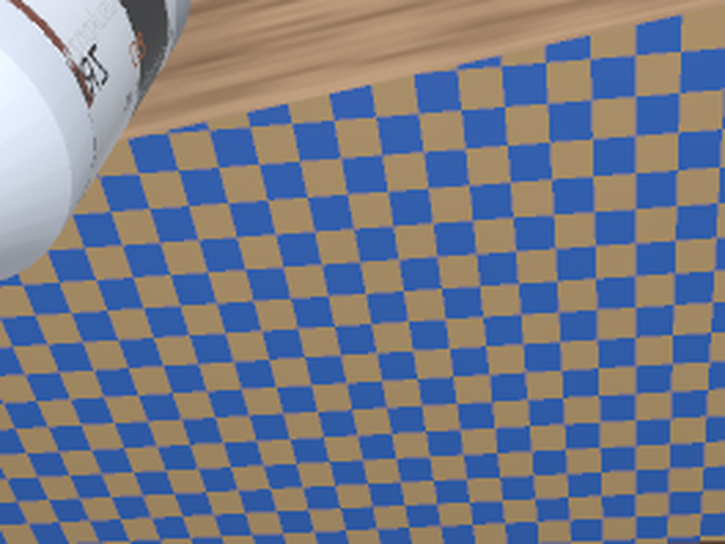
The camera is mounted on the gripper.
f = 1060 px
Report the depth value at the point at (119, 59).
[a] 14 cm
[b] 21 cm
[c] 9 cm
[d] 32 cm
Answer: b
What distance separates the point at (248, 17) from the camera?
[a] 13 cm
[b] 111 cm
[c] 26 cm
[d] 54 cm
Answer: c
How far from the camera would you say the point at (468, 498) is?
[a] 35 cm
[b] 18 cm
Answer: a
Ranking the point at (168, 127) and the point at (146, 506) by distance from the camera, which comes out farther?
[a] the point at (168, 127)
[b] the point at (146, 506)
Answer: b
